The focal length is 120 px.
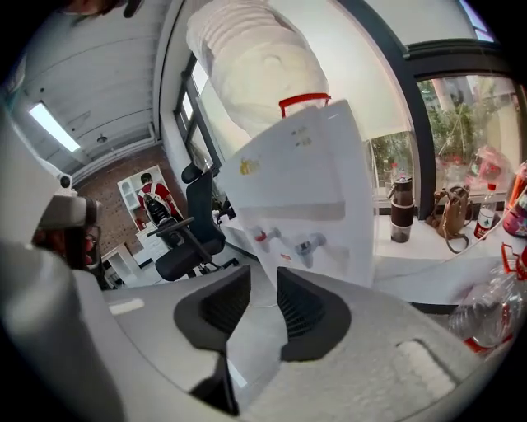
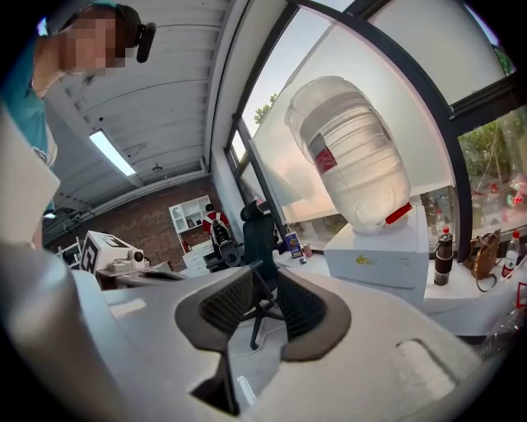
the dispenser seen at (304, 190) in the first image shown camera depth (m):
0.14
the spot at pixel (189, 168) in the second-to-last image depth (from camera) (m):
1.03
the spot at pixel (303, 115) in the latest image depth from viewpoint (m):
0.30
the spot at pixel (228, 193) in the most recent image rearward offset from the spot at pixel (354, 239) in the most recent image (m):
2.09
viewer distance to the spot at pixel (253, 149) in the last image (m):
1.61
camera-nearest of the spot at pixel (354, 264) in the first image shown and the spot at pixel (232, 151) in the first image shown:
spot at pixel (354, 264) in the first image shown
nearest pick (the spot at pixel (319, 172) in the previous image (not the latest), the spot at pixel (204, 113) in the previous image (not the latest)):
spot at pixel (319, 172) in the previous image (not the latest)
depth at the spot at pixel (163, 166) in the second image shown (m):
2.37
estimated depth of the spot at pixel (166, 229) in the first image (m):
0.55
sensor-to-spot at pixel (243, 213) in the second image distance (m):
1.35
